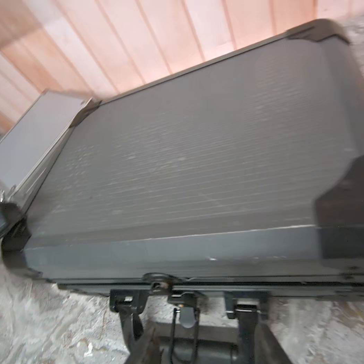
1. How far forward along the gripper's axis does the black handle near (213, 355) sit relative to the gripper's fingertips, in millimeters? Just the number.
64
